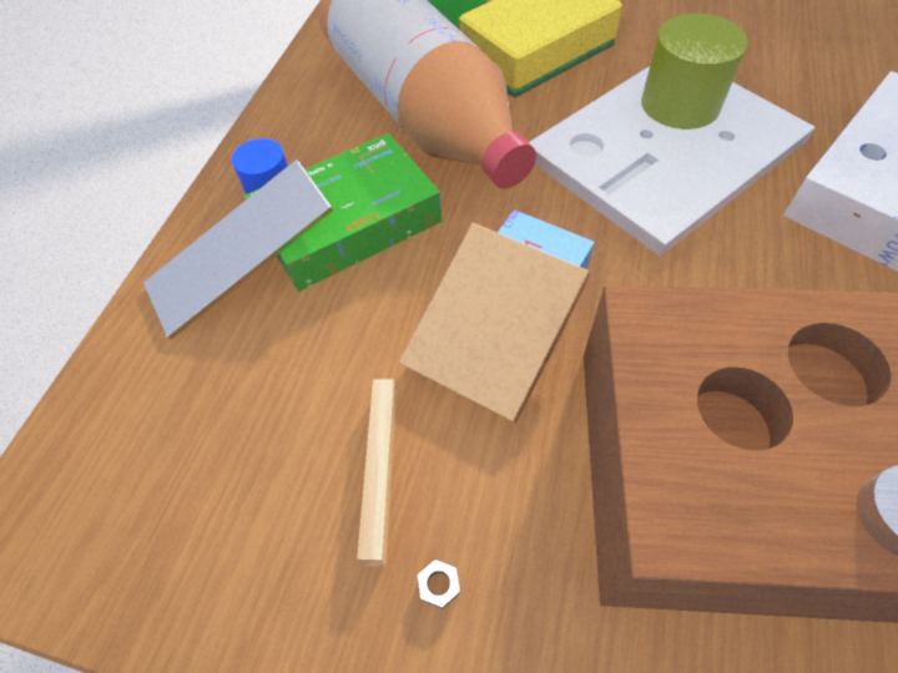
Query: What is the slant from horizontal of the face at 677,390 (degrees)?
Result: 0 degrees.
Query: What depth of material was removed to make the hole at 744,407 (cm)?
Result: 2.2 centimeters.
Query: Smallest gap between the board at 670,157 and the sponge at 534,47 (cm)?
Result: 4.3 centimeters.
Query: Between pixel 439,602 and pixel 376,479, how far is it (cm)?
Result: 5.9 centimeters.
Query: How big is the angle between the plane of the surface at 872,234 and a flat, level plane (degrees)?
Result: 90 degrees.
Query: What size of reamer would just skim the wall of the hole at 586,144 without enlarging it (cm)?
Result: 2.2 centimeters.
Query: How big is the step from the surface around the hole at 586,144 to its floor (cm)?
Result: 0.6 centimeters.
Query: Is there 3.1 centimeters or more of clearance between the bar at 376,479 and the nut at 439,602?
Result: No.
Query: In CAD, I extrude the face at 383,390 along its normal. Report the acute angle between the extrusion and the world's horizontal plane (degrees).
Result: 90 degrees.
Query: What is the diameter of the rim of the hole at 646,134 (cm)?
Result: 0.9 centimeters.
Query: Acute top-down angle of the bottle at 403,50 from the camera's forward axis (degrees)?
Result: 28 degrees.
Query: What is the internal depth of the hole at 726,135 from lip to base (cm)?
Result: 0.6 centimeters.
